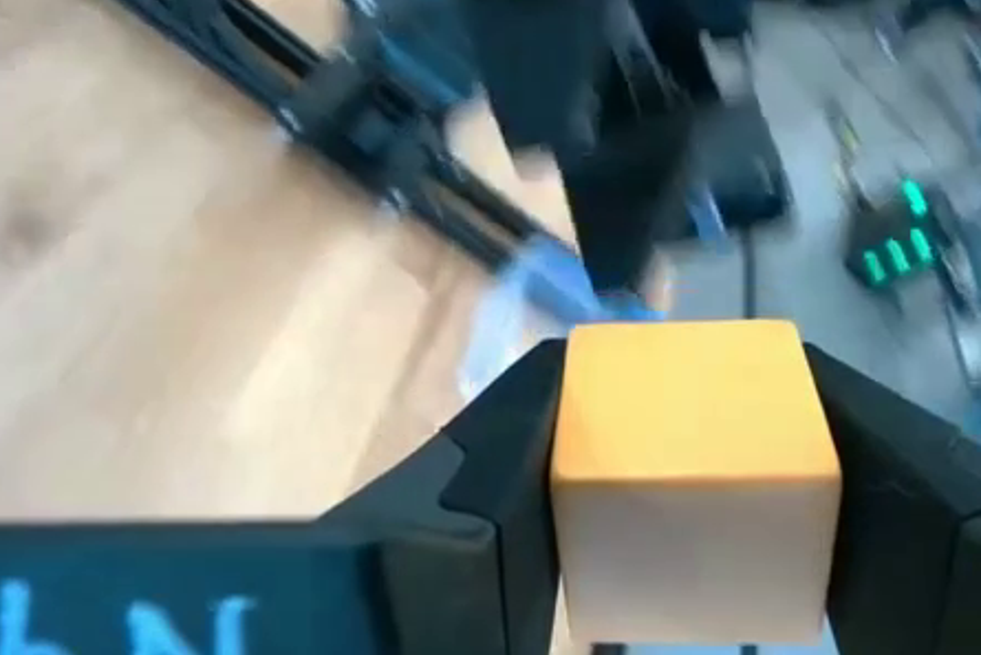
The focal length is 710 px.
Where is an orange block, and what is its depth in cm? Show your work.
Location: (693, 431)
Endpoints: (550, 481), (841, 481)
Span in pixels = 841 - 550 = 291 px
Physical span ≈ 3.1 cm
Distance = focal length × physical span / span in pixels = 710 × 3.1 / 291 = 7.6 cm
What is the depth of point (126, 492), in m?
0.404
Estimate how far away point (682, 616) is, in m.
0.083
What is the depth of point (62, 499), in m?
0.382
